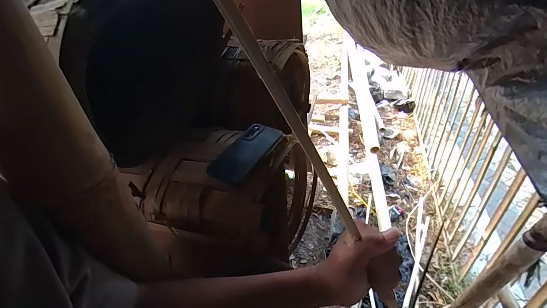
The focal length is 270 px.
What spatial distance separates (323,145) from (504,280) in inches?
59.41

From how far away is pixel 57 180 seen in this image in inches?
9.69

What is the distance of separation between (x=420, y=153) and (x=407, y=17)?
1.566 meters

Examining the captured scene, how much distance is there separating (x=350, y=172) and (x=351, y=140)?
0.368 metres

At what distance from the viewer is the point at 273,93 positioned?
20.5 cm

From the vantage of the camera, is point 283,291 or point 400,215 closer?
point 283,291

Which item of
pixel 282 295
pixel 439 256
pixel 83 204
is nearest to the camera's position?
pixel 83 204

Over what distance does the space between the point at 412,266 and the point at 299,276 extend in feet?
3.712

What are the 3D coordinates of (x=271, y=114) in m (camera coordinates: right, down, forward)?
(-0.006, -0.113, 0.775)

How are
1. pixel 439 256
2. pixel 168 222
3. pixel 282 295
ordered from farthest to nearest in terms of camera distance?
pixel 439 256
pixel 168 222
pixel 282 295

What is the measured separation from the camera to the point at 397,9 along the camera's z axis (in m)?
0.781

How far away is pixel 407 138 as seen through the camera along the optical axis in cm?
221.2

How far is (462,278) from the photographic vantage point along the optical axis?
1.193m

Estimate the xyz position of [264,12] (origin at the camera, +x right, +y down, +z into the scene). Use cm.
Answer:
(-3.6, -53.3, 102.2)

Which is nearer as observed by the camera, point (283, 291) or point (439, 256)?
point (283, 291)

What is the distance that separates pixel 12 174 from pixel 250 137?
0.373 m

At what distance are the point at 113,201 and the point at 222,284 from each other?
16.7 cm

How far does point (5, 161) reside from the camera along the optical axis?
0.719 ft

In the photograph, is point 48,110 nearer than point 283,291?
Yes

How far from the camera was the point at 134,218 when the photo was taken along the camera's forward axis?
32.7 cm

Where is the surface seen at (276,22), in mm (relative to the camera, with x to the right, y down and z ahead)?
(13, -513, 1058)

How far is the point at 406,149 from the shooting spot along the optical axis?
2.107 m

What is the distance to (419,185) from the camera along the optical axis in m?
1.788
